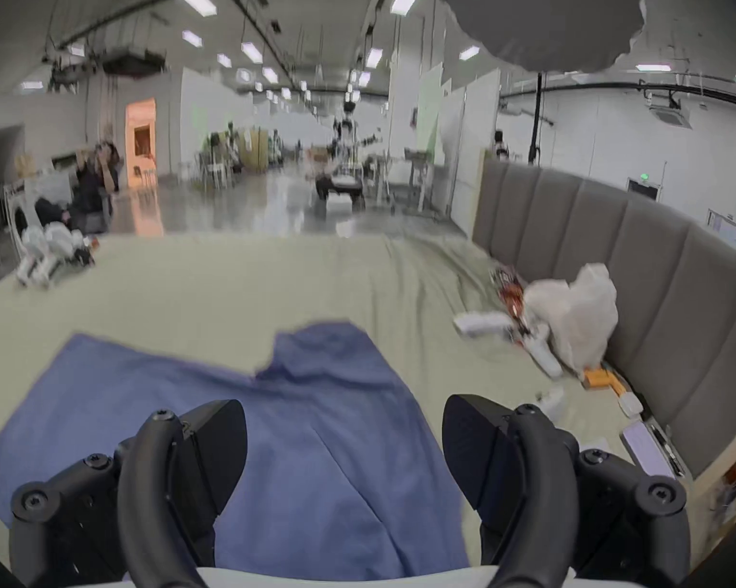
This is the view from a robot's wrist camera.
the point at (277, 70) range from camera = 5.1 m
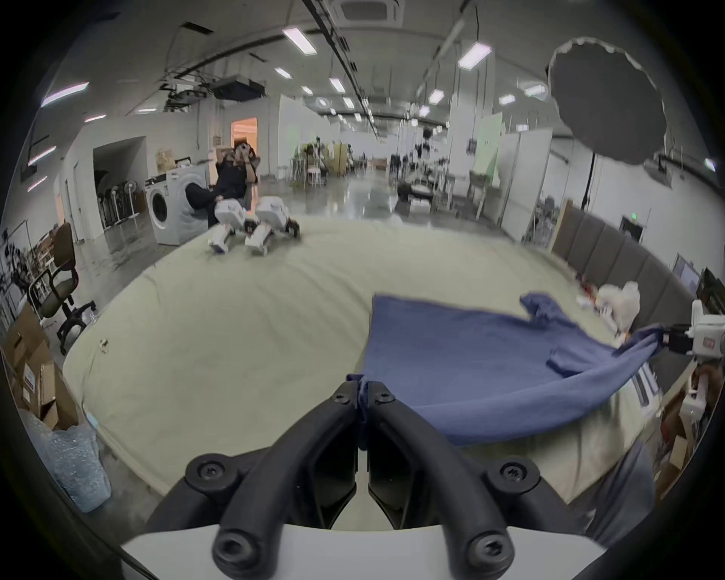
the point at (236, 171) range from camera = 1.6 m
